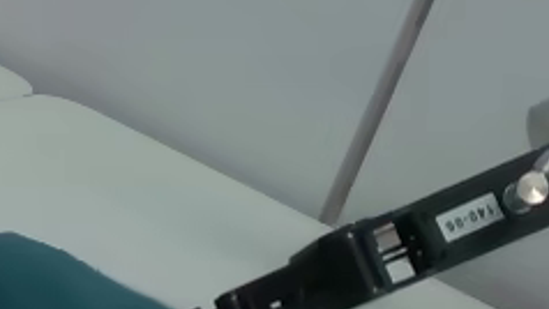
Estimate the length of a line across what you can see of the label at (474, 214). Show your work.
True size ~ 1.9 cm
Endpoints: (442, 229), (497, 205)
Apparent size = sqrt((497 - 442)**2 + (229 - 205)**2) = 60 px
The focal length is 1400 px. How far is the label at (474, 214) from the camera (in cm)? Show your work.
Depth = focal length * true size / apparent size = 1400 * 1.9 / 60 = 44.3 cm
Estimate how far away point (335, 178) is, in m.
0.808
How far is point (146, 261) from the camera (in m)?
0.642
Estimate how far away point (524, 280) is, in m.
0.776
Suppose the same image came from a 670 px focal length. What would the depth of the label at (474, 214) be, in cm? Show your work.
Depth = focal length * true size / apparent size = 670 * 1.9 / 60 = 21.2 cm
